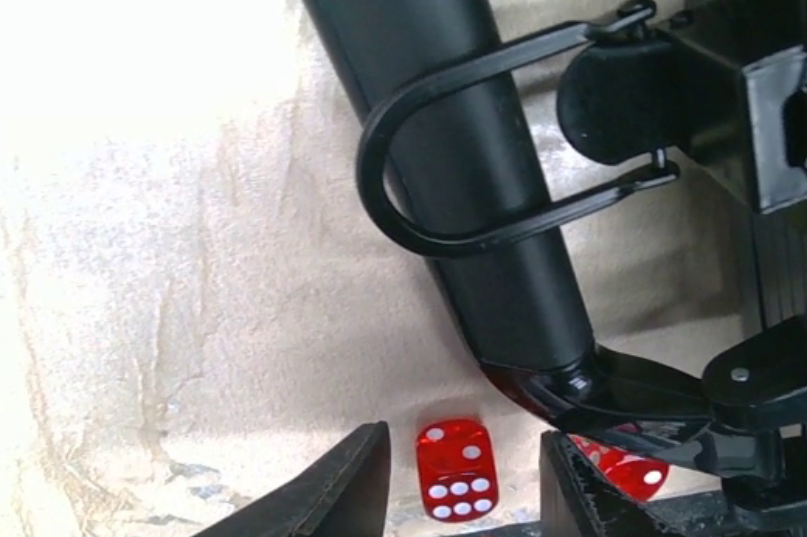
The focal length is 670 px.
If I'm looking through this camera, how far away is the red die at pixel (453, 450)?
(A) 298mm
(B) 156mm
B
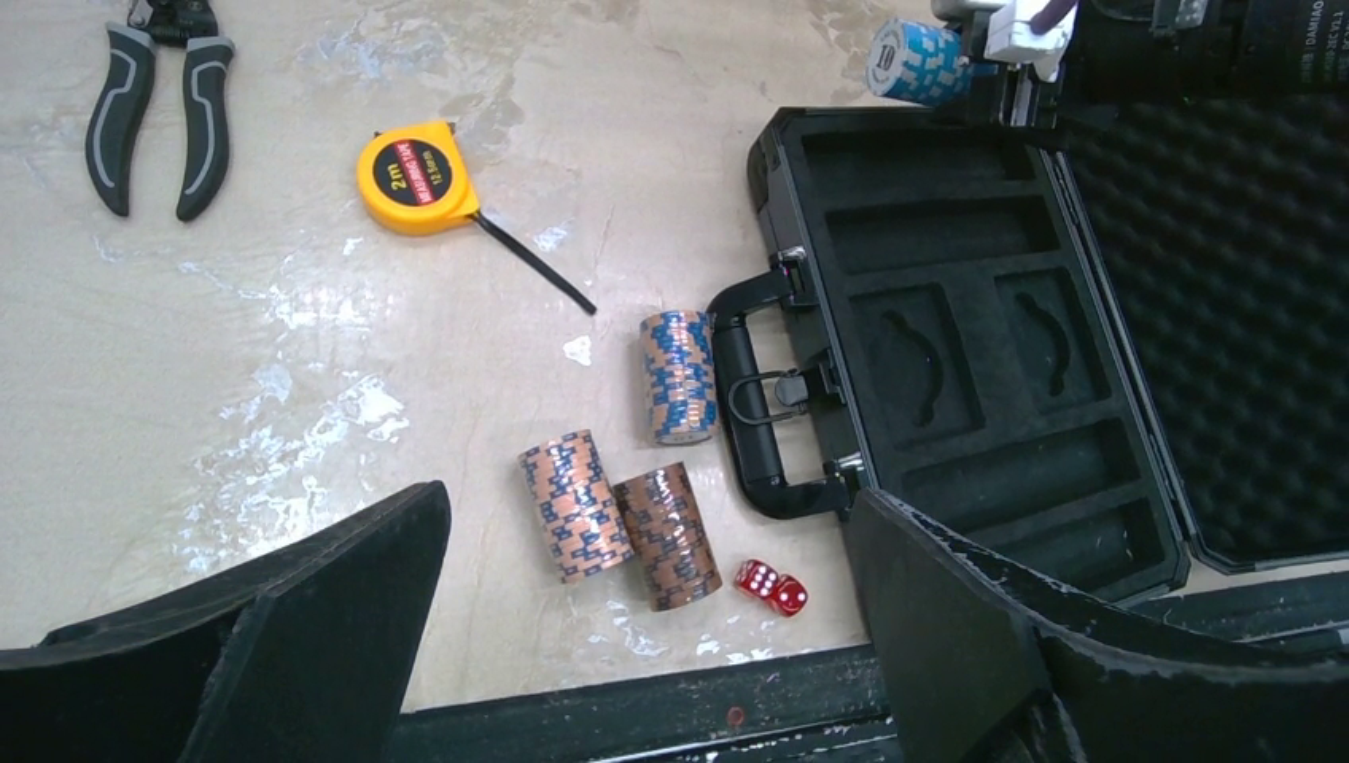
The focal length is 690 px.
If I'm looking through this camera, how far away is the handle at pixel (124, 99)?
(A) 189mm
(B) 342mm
B
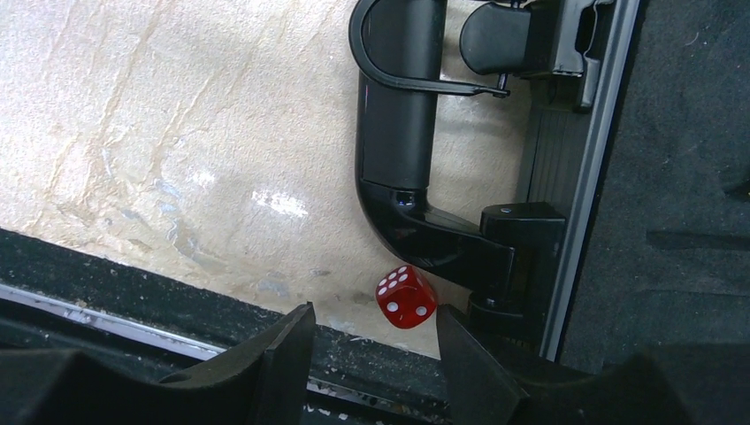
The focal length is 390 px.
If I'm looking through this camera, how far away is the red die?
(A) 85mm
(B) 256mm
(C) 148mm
C
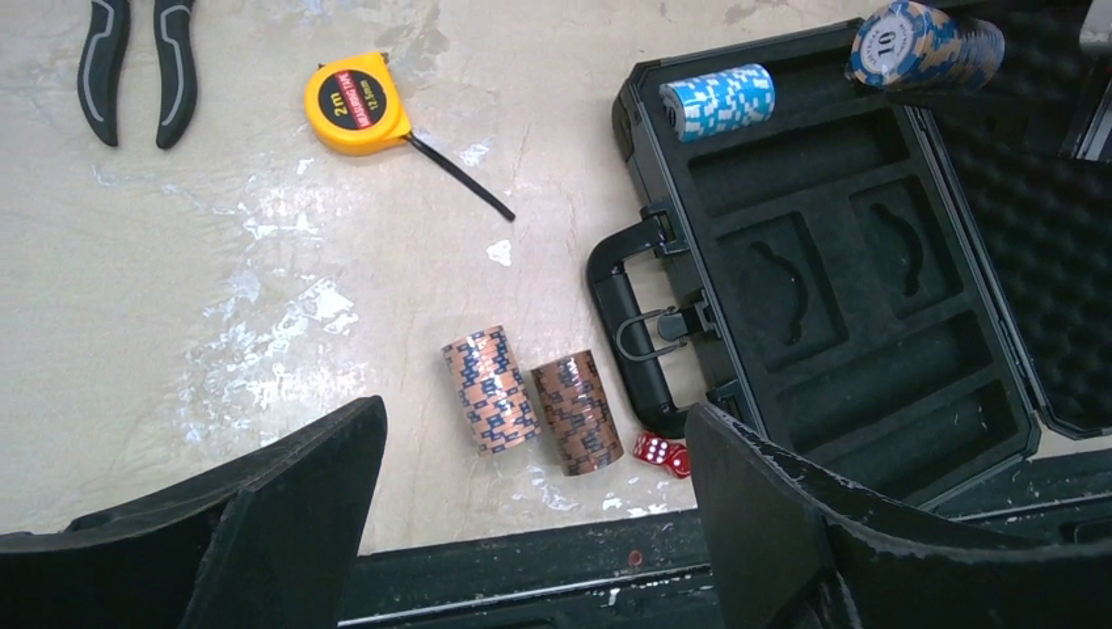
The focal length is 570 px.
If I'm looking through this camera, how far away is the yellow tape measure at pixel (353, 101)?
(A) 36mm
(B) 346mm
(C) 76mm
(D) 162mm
B
